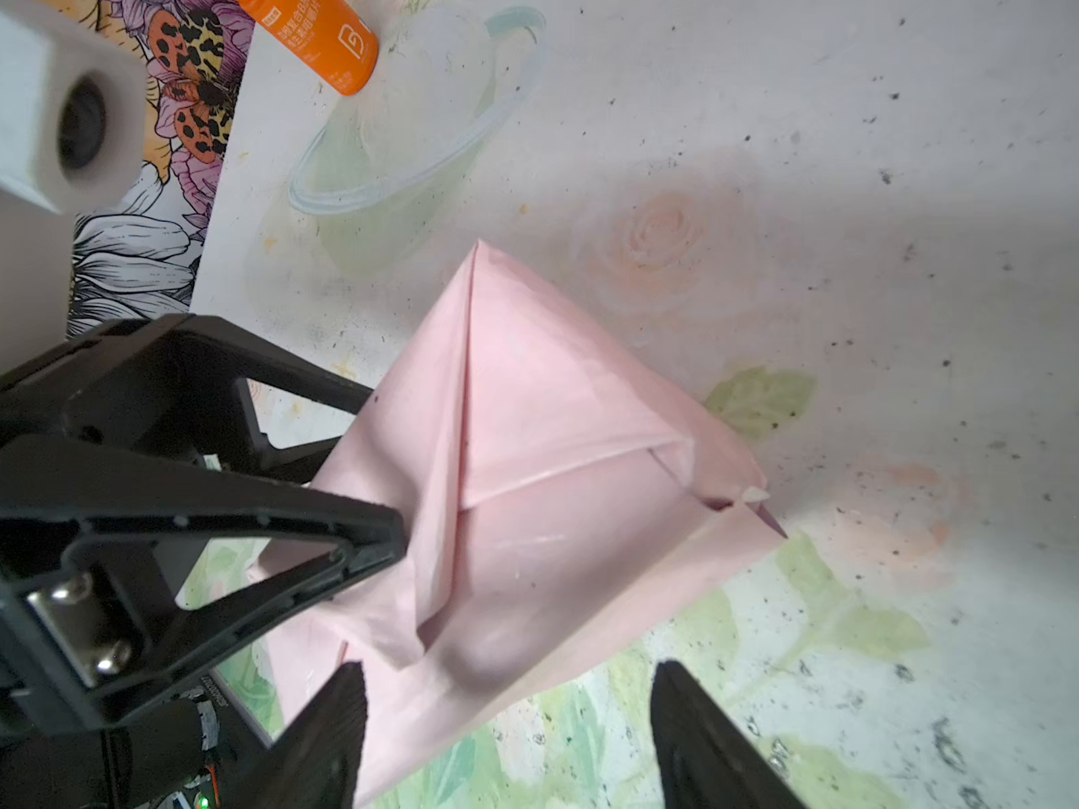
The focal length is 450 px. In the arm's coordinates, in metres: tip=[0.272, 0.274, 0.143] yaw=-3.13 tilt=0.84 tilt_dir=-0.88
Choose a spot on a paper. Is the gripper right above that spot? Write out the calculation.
Paper: pixel (572, 490)
Where the gripper would land: (525, 674)
Error right in the picture ≈ 0.012 m
Error up in the picture ≈ 0.038 m
Picture right, in the arm's axes = (cos(yaw), sin(yaw)) = (cos(-3.13), sin(-3.13)) = (-1.000, -0.012)
Picture up, in the arm's axes = (-sin(yaw), cos(yaw)) = (0.012, -1.000)
Move = error right × picture right + error up × picture up = 0.012 × (-1.000, -0.012) + 0.038 × (0.012, -1.000) = (-0.012, -0.038) m
New position = tip + move = (0.272, 0.274) + (-0.012, -0.038) = (0.260, 0.236) m
Length of the move = √((-0.012)² + (-0.038)²) = 0.040 m
Lined up (within 0.02 m)? 0.040 ≥ 0.02, so no
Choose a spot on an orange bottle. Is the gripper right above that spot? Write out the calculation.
Orange bottle: pixel (320, 29)
Where the gripper would land: (525, 674)
Error right in the picture ≈ -0.224 m
Error up in the picture ≈ 0.365 m
Picture right, in the arm's axes = (cos(yaw), sin(yaw)) = (cos(-3.13), sin(-3.13)) = (-1.000, -0.012)
Picture up, in the arm's axes = (-sin(yaw), cos(yaw)) = (0.012, -1.000)
Move = error right × picture right + error up × picture up = -0.224 × (-1.000, -0.012) + 0.365 × (0.012, -1.000) = (0.228, -0.362) m
New position = tip + move = (0.272, 0.274) + (0.228, -0.362) = (0.500, -0.088) m
Length of the move = √(0.228² + (-0.362)²) = 0.428 m
Lined up (within 0.02 m)? 0.428 ≥ 0.02, so no
